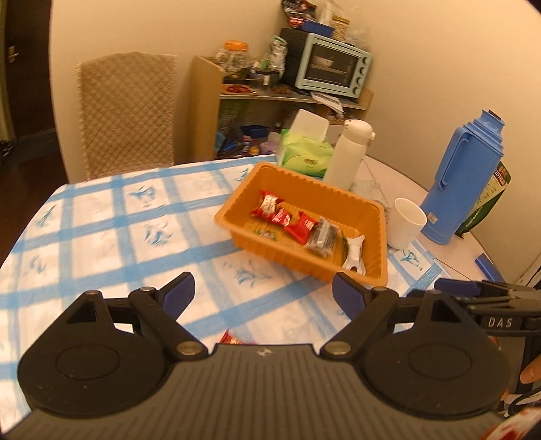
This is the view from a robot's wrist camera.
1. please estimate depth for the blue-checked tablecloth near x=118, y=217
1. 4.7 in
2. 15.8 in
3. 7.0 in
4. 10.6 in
2
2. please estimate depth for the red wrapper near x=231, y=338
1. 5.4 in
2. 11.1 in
2
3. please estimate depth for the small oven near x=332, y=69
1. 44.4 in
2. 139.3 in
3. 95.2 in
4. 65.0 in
1
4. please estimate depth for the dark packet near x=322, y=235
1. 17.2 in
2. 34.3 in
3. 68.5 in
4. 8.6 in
1
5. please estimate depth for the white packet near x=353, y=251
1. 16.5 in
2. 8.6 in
1
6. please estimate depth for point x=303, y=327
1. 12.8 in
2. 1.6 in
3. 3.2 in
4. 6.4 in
1
